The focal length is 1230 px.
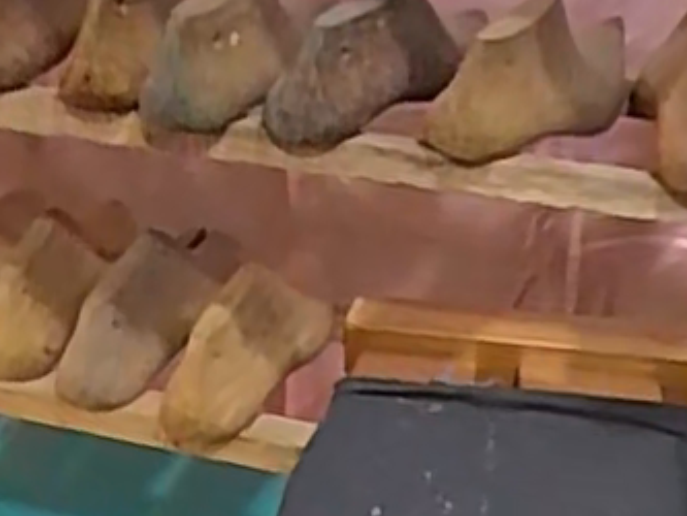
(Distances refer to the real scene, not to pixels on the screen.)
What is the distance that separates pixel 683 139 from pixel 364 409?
9.88 inches

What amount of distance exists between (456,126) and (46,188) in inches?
21.70

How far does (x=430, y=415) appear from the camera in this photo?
2.512 ft

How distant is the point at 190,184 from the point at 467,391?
48.5cm

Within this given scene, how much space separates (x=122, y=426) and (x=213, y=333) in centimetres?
9.1

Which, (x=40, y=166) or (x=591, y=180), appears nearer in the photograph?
(x=591, y=180)

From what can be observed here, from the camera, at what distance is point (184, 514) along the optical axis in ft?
3.461

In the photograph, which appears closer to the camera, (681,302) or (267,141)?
(267,141)

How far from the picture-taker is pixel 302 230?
120.7 centimetres

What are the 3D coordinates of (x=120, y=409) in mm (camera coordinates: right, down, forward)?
(-144, 98, 785)

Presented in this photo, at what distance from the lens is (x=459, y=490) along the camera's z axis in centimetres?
69.5

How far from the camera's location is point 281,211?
47.41 inches

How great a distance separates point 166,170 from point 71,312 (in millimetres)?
330

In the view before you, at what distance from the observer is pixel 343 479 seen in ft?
2.324

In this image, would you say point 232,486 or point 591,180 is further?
point 232,486

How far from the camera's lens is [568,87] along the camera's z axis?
2.356 feet

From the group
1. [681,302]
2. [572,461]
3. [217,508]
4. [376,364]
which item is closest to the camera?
[572,461]

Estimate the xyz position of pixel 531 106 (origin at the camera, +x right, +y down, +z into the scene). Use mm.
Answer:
(107, -87, 712)

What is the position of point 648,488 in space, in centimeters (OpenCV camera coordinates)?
(17.2, 13.0, 70.8)

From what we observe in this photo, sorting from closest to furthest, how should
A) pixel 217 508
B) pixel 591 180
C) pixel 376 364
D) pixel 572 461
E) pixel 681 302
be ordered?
pixel 591 180, pixel 572 461, pixel 376 364, pixel 217 508, pixel 681 302

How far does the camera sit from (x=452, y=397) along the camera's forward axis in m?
0.778

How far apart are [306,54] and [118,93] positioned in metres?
0.116

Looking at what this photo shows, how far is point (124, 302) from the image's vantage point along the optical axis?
0.799 m
